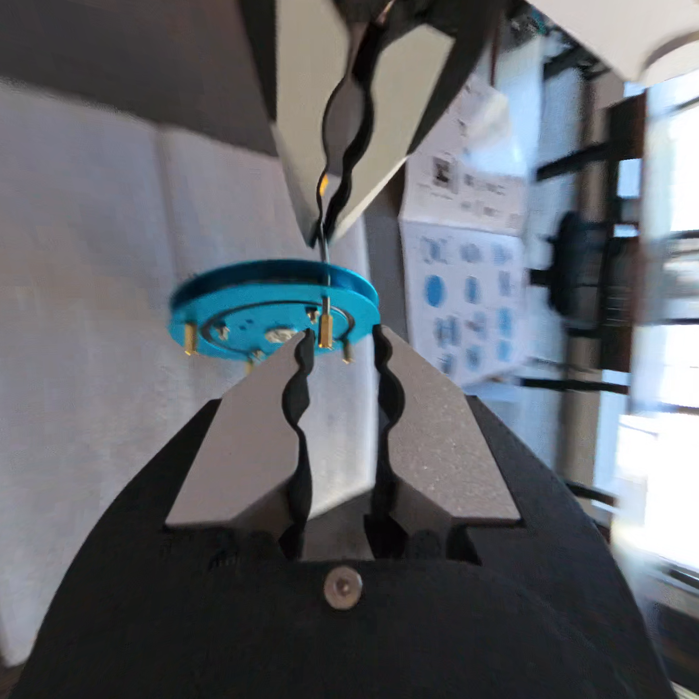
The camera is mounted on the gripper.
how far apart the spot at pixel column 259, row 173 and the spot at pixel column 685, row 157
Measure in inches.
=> About 158.8 in
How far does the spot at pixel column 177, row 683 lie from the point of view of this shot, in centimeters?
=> About 3.9 cm
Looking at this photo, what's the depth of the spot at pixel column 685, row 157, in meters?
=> About 2.755 m
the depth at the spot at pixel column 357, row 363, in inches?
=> About 12.6 in
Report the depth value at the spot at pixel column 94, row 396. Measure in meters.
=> About 0.184 m
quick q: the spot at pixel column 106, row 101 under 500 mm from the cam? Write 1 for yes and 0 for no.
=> 1
